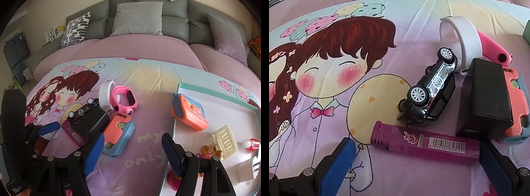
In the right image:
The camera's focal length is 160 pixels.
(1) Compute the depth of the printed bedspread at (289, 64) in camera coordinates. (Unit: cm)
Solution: 15.5 centimeters or so.
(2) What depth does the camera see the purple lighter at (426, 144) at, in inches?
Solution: It's 4.0 inches away.
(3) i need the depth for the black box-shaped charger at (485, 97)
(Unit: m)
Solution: Its depth is about 0.089 meters.
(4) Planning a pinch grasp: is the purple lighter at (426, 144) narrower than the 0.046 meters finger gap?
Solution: yes
